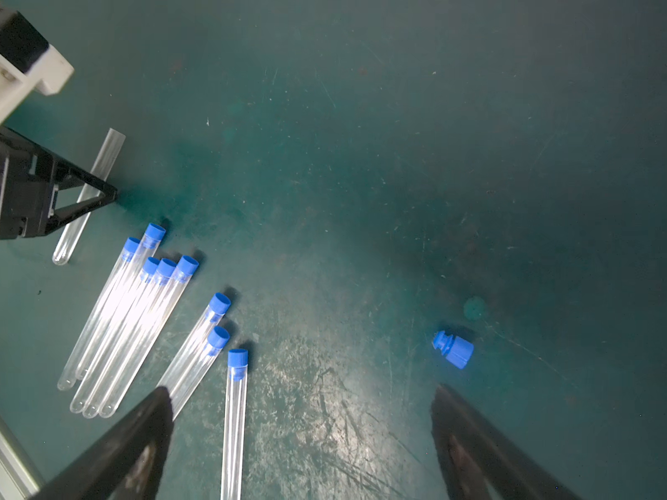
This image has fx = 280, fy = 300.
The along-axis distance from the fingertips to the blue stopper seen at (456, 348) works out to 64 millimeters.
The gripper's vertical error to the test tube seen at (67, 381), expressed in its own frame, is 160 millimeters down.
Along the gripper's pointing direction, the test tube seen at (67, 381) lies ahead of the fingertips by 136 millimeters.
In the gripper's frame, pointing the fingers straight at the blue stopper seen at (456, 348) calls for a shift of 95 millimeters to the right and 41 millimeters down.
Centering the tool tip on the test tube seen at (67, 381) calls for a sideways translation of 239 millimeters to the left.
